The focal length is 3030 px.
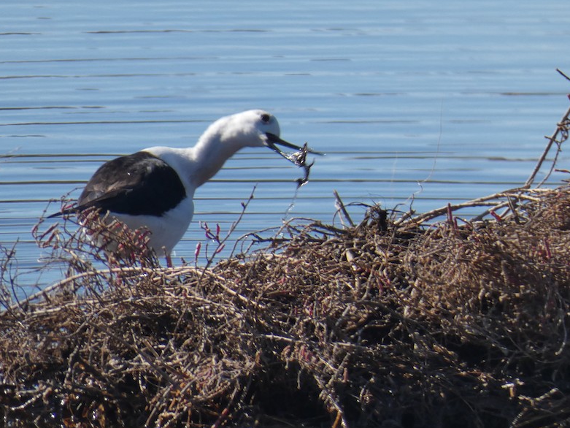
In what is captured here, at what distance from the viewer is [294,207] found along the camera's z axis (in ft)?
73.9

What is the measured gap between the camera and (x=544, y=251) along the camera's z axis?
1417 centimetres

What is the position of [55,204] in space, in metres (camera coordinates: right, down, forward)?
(-1.70, -0.07, 22.51)

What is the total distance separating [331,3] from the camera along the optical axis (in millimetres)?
34612

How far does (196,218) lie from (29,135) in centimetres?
402

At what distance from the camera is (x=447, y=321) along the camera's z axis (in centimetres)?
1416

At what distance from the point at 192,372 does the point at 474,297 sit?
1.37 meters

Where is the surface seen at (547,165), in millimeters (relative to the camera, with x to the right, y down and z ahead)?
(2102, -388, 24302)

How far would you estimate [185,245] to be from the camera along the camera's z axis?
71.1 feet

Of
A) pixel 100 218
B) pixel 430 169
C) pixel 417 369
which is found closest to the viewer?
pixel 417 369

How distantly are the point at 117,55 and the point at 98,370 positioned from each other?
16.9 metres

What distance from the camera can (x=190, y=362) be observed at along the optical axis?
47.2ft

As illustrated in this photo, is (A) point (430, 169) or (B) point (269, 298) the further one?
(A) point (430, 169)

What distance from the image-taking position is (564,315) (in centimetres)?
1391

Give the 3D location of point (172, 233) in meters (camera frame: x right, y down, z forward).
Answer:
(-0.68, 0.12, 18.46)

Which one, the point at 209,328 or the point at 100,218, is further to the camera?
the point at 100,218

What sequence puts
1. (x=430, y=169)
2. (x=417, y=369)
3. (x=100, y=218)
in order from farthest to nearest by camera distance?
(x=430, y=169) > (x=100, y=218) > (x=417, y=369)

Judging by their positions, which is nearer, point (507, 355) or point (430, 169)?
point (507, 355)

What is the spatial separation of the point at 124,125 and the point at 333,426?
12.8 metres

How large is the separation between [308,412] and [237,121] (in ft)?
19.4

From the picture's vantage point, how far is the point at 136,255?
15712 millimetres

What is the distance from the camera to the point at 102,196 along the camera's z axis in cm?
1789

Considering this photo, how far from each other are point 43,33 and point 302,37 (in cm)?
287
